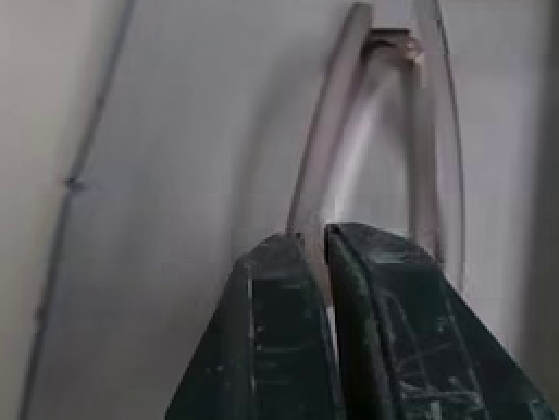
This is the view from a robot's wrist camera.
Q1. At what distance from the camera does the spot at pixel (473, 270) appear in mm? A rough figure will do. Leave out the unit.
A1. 133

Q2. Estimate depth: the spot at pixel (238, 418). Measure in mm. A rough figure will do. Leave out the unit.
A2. 68

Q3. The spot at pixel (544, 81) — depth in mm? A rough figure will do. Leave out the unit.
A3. 142

